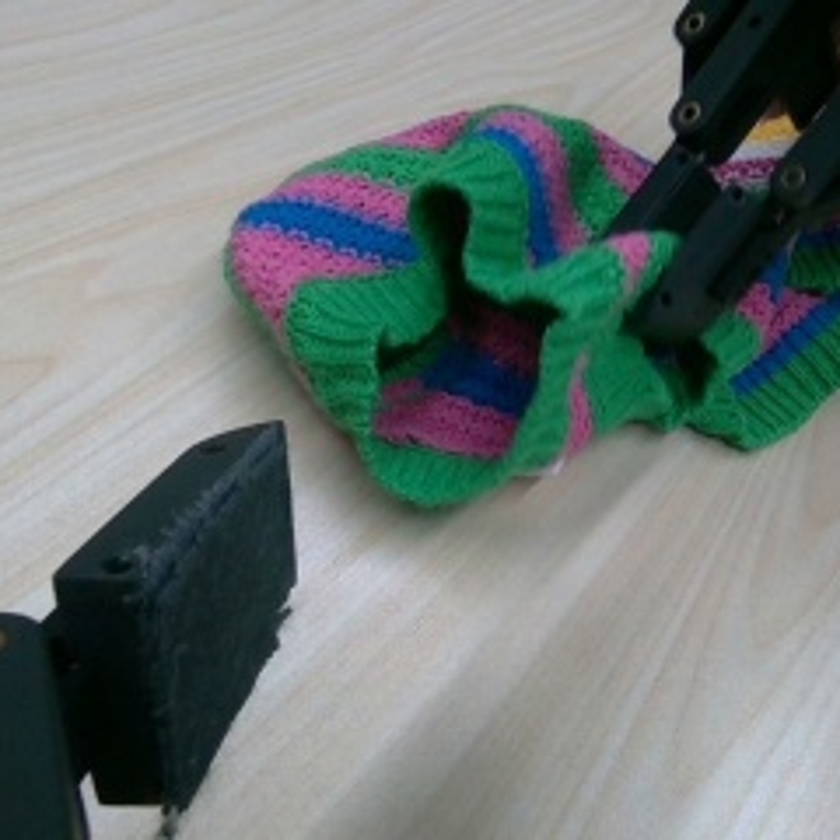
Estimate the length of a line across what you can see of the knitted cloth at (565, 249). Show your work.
True size: about 7.8 cm
Edges: (540, 113), (600, 433)
Size in pixels = sqrt((600 - 540)^2 + (433 - 113)^2) = 326 px
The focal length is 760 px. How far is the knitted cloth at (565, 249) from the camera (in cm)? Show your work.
Distance from the camera = focal length * true size / size in pixels = 760 * 7.8 / 326 = 18.2 cm
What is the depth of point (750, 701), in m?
0.16
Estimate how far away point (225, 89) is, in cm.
26.7
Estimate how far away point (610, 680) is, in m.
0.16
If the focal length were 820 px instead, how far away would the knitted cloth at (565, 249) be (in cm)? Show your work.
Distance from the camera = focal length * true size / size in pixels = 820 * 7.8 / 326 = 19.6 cm
